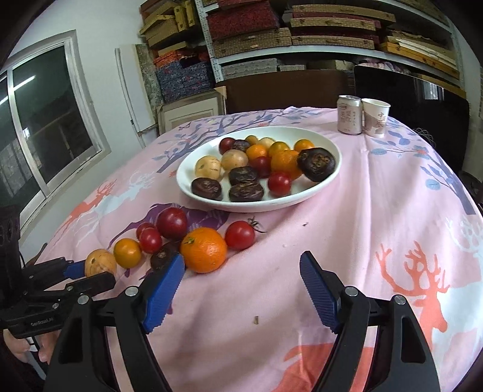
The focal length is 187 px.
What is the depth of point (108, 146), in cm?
108.4
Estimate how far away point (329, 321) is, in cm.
6.4
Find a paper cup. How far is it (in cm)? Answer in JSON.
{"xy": [375, 117], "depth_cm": 30.4}
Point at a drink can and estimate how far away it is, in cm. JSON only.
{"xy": [349, 114], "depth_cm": 33.8}
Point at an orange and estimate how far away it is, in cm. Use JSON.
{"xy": [204, 249], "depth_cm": 16.0}
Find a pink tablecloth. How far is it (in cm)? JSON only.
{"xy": [392, 211], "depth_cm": 16.9}
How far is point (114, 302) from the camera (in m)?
0.060
